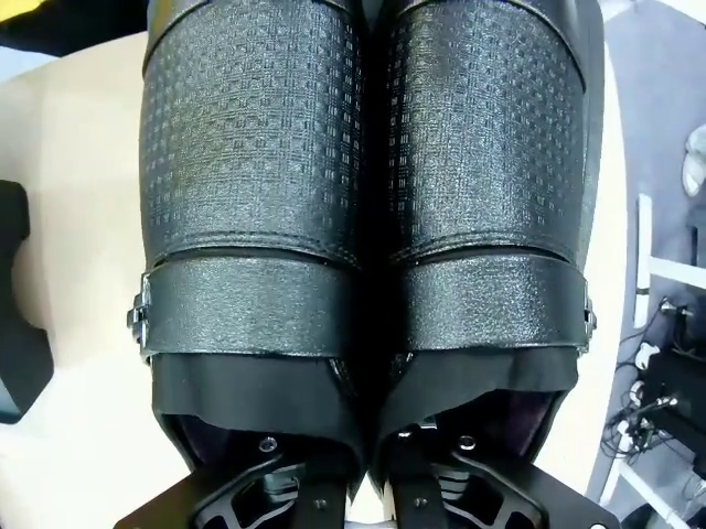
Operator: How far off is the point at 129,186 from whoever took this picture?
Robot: about 25.3 cm
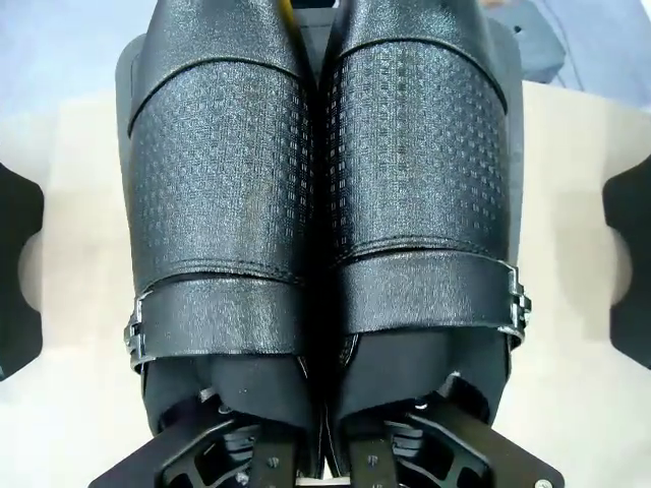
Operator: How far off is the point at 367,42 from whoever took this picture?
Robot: about 10.1 cm
